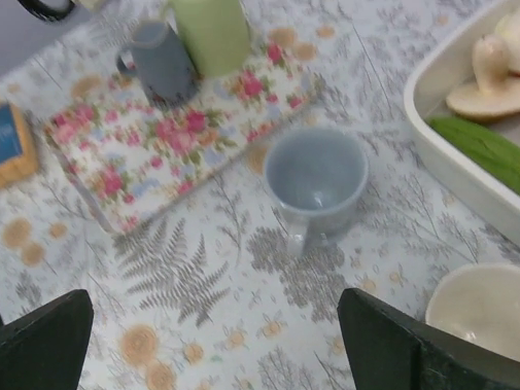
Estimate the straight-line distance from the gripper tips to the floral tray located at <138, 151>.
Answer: Estimated at 41.2 centimeters.
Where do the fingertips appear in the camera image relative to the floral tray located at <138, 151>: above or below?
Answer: The fingertips appear below the floral tray located at <138, 151> in the camera image.
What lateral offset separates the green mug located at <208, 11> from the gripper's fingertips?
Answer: 0.9 centimeters to the left, more or less.
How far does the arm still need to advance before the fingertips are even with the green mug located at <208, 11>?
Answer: The green mug located at <208, 11>: 41.7 centimeters.
